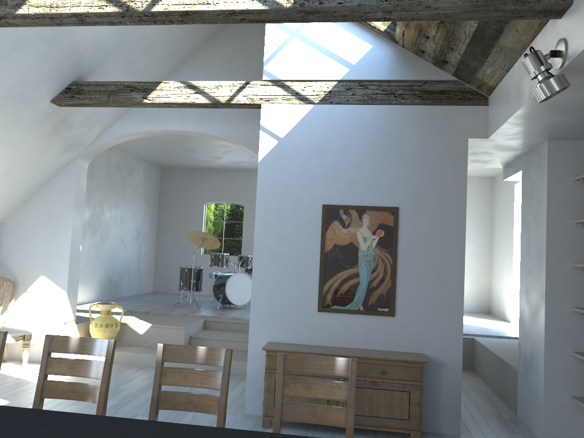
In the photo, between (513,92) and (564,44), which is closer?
(564,44)

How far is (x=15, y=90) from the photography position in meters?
5.01

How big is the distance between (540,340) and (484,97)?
2348mm

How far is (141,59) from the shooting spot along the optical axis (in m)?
5.97

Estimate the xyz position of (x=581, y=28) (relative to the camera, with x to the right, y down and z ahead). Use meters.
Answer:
(1.58, -1.04, 2.77)

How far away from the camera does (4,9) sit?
3.40 meters

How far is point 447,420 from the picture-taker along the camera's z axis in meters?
4.68

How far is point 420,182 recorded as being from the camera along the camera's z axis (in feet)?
16.0

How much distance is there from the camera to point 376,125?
4.97 m

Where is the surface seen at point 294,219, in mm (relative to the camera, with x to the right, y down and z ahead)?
(25, 3, 5012)

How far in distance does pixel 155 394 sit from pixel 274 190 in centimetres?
253

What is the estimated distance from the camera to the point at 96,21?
3.44 meters

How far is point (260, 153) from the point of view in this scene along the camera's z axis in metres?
5.11

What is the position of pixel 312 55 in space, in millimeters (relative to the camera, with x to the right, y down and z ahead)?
(210, -1655, 5105)

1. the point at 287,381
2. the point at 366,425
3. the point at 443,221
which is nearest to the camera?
the point at 287,381

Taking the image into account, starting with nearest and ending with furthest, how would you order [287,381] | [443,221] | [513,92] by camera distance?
[287,381] → [513,92] → [443,221]

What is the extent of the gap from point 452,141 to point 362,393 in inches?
98.4

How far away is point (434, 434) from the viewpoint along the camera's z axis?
464 centimetres

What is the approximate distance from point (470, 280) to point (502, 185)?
2155 mm

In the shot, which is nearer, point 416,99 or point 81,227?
point 416,99

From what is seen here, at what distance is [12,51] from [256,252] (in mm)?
2903

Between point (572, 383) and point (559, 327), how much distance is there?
51cm

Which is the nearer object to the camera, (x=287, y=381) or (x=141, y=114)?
(x=287, y=381)
